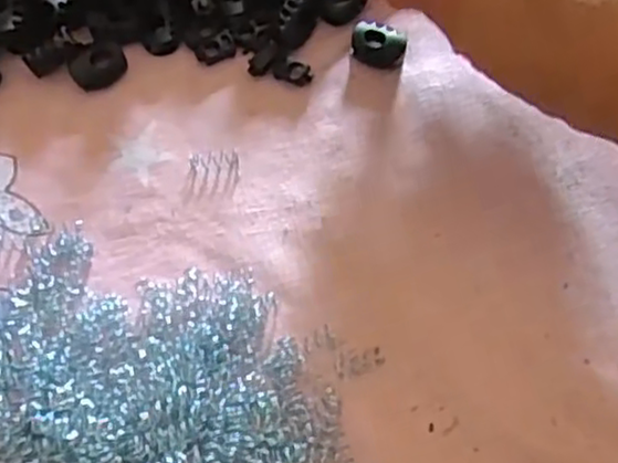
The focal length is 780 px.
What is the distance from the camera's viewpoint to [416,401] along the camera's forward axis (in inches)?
10.91

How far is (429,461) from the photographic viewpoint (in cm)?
27.2

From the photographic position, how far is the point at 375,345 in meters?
0.282

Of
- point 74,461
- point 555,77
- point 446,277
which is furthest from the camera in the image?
point 446,277

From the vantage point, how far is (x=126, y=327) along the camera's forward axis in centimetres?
27.9

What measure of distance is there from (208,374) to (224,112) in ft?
0.338

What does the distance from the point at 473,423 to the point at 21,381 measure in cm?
15.8

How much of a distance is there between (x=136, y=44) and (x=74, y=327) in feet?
0.376

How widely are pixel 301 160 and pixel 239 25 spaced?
0.197 feet

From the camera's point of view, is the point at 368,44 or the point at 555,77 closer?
the point at 555,77

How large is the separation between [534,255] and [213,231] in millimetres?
121

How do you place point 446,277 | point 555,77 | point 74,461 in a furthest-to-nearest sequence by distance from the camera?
point 446,277 → point 74,461 → point 555,77

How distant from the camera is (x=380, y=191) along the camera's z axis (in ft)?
0.977

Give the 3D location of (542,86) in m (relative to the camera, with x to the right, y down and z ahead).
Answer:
(0.072, -0.045, 0.238)

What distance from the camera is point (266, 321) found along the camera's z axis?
0.282 m

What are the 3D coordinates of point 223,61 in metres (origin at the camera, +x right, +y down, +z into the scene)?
(-0.034, -0.068, 0.311)

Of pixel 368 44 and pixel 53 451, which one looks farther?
pixel 368 44

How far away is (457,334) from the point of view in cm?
28.3

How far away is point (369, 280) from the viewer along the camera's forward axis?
0.290m

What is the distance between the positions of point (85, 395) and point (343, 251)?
10.5 centimetres

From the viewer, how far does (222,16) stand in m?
0.309

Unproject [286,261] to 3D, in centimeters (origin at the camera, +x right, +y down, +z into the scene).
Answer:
(-0.8, 1.1, 29.1)
